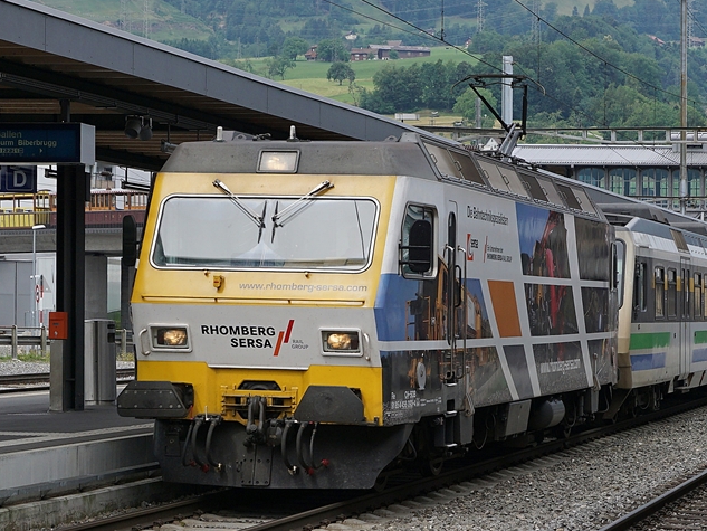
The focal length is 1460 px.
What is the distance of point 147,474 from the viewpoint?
47.6ft

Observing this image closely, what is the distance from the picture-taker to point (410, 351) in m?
12.5

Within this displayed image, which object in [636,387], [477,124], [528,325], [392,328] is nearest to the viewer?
[392,328]

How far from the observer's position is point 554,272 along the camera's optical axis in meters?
16.8

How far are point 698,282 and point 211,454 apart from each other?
633 inches

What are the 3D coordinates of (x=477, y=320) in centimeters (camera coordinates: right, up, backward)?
(119, -52, -1396)

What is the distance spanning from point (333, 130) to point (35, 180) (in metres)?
4.33

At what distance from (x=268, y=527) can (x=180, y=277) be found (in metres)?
2.38

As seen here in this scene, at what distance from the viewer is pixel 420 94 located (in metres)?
77.3

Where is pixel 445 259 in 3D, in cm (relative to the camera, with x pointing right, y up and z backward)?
(82, 5, -1311)

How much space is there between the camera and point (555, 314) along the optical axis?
16.8 metres

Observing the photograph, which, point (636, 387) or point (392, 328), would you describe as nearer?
point (392, 328)

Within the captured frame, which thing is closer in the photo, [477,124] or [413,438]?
[413,438]

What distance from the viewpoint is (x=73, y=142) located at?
17136 mm

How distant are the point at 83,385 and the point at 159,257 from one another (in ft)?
25.0

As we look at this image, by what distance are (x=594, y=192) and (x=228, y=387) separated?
13.3 meters

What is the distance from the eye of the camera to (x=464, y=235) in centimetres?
1359

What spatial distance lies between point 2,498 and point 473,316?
456cm

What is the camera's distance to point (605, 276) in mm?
19349

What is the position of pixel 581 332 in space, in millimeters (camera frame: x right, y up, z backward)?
(2816, -829, -17968)

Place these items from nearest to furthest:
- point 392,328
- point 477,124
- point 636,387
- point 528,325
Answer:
point 392,328 → point 528,325 → point 636,387 → point 477,124

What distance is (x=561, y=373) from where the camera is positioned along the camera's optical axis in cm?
1707

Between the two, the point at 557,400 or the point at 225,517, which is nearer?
the point at 225,517
